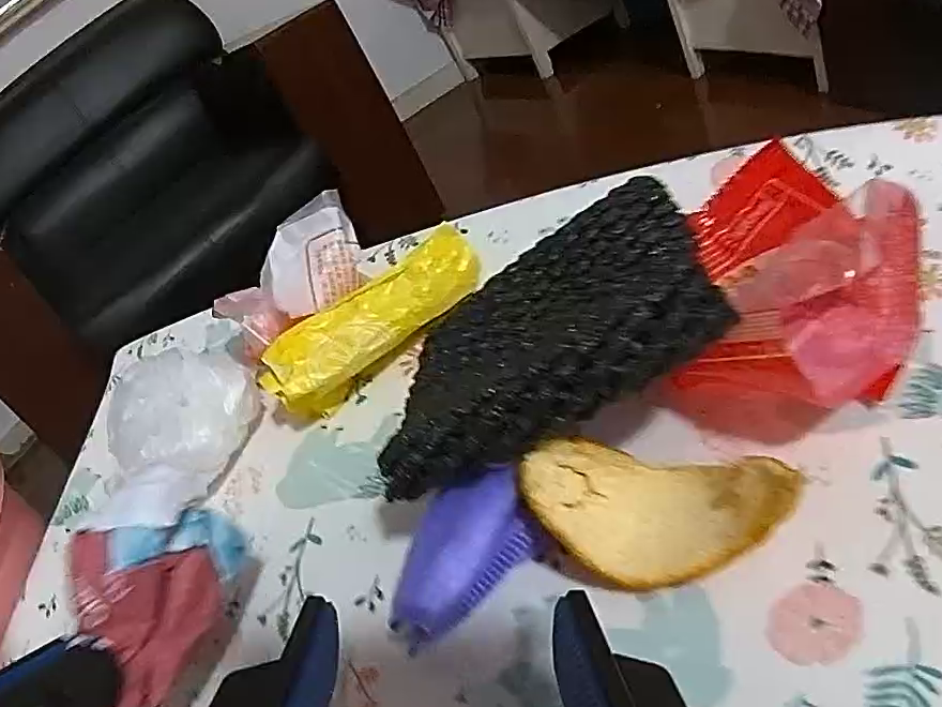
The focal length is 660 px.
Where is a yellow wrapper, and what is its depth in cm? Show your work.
Position in the image: (314, 364)
Edges: (348, 295), (394, 350)
Apparent span = sqrt((394 - 348)^2 + (350 - 295)^2) = 72 px
Real span: about 2.7 cm
Distance = focal length * real span / apparent span = 660 * 2.7 / 72 = 24.8 cm
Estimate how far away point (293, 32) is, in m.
0.959
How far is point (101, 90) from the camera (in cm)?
121.6
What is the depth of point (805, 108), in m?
1.108
